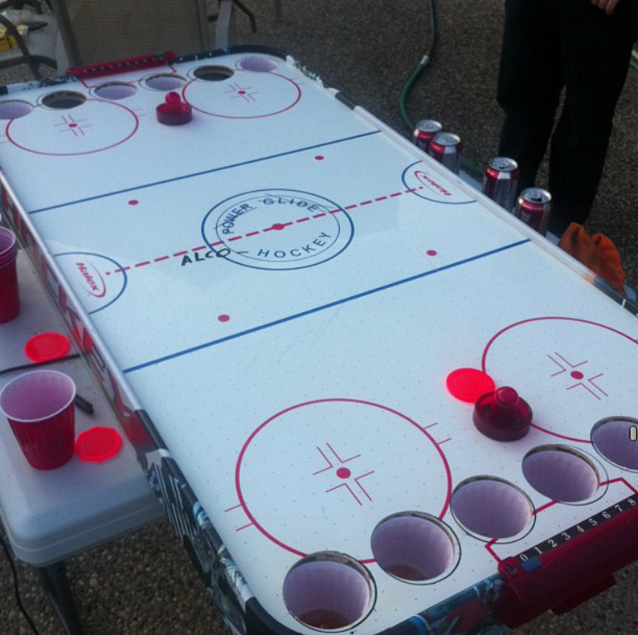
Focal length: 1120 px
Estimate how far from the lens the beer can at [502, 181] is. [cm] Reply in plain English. 212 centimetres from the camera.
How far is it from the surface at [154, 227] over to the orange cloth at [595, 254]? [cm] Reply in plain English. Straight line: 80 centimetres.
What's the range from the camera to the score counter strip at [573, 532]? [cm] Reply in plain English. Approximately 146 centimetres.
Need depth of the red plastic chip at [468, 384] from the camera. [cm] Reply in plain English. That's 167 centimetres.
